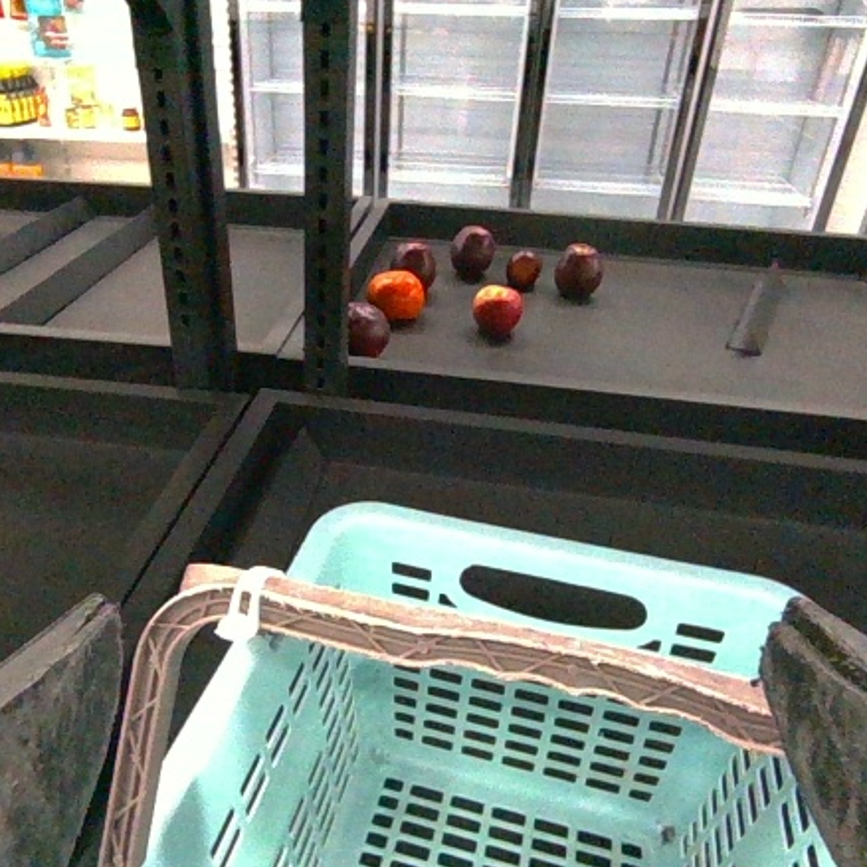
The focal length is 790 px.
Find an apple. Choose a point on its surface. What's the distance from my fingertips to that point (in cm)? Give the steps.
Where the fingertips would meet: pixel (436, 619), depth ≈ 10.2 cm
Apple: pixel (497, 303), depth ≈ 120.7 cm
Ahead = object depth − fingertip depth = 120.7 − 10.2 = 110.5 cm
Right of the fingertips ≈ 19.0 cm
Down from the fingertips ≈ -25.0 cm
Total distance = √(ahead² + right² + down²) = √(110.5² + 19.0² + (-25.0)²) = 114.9 cm
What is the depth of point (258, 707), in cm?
38.3
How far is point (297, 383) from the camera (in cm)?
93.9
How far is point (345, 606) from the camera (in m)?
0.273
